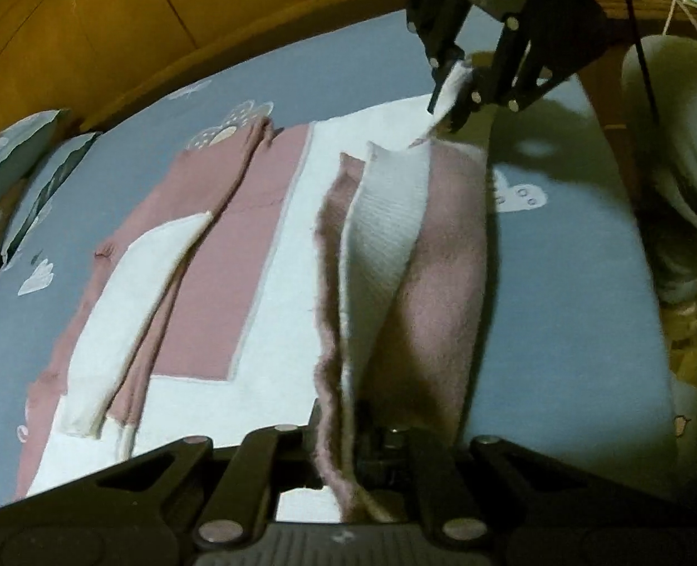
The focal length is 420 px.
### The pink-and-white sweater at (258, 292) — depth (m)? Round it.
0.28 m.

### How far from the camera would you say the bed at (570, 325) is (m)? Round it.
0.19 m.

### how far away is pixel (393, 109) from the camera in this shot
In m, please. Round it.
0.36 m.

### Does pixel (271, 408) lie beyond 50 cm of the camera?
No.

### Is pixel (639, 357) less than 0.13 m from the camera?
No.

